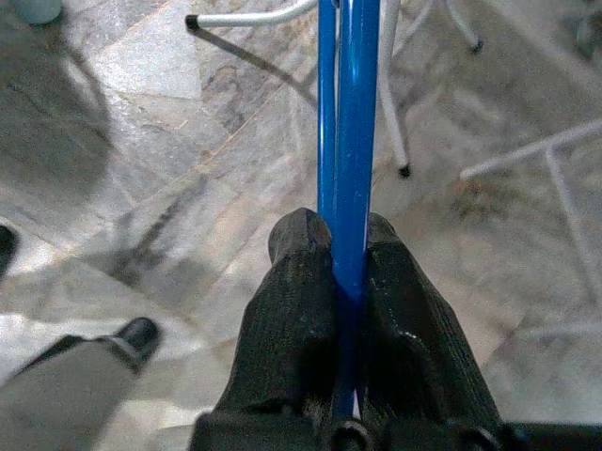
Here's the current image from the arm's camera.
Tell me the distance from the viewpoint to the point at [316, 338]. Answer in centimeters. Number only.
5.7
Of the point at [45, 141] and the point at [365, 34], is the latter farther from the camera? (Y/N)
N
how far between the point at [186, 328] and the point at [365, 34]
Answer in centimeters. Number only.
69.6
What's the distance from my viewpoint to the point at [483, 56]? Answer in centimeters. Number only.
106.4
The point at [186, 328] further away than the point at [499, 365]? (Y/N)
N
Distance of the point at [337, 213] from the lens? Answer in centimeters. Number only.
7.0
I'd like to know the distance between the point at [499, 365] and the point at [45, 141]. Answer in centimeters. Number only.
104.9
